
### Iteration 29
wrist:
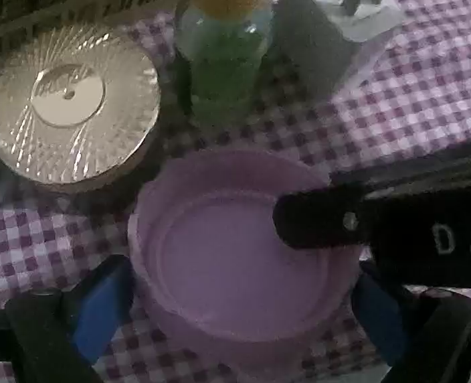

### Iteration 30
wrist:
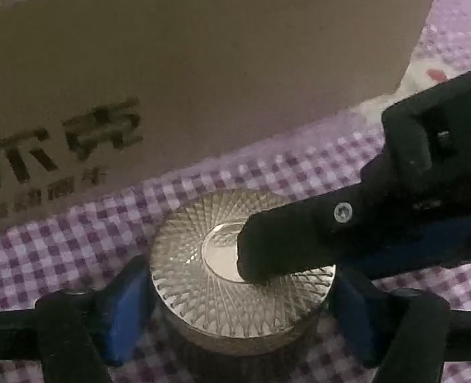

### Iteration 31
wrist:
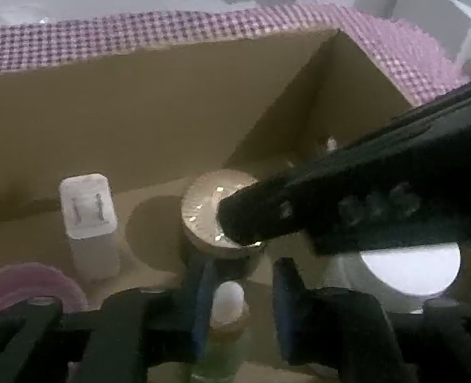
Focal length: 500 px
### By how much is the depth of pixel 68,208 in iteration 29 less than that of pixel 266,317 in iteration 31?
0.124 m.

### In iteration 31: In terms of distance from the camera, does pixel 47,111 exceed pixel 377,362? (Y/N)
Y.

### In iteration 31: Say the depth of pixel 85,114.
Approx. 0.270 m.

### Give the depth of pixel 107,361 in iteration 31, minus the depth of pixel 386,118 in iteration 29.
-0.113 m.

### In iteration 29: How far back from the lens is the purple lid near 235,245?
Approx. 0.151 m.

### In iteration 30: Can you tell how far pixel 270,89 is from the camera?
Approx. 0.210 m.

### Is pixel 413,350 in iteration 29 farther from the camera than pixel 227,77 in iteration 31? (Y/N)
N.

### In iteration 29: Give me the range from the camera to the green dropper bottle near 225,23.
Approx. 0.126 m.

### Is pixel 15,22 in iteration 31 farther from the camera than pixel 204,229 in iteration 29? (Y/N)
Y.

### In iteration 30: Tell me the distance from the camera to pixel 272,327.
Approx. 0.126 m.

